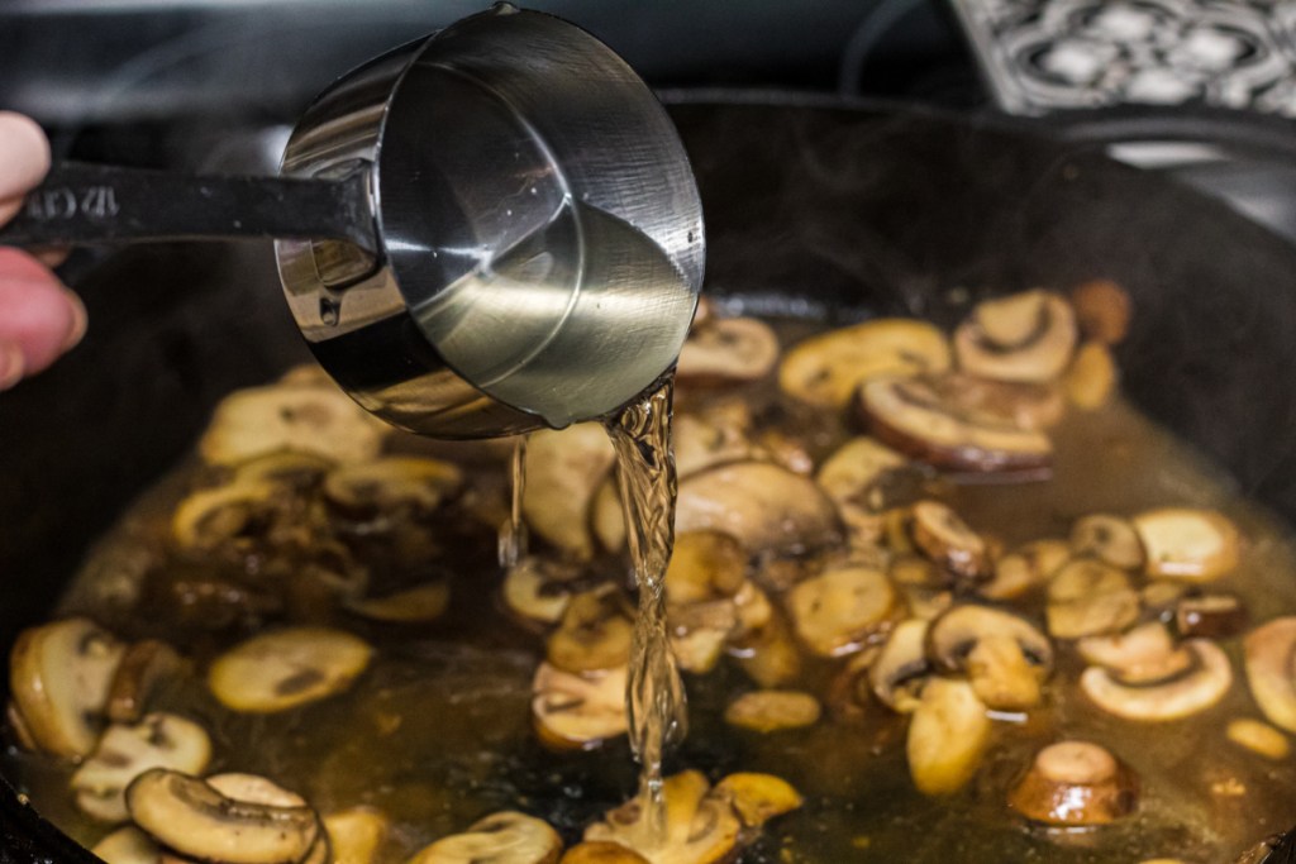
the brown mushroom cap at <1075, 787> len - 0.02 metres
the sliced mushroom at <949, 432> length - 0.05 metres
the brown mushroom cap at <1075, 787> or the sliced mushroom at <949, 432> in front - the brown mushroom cap
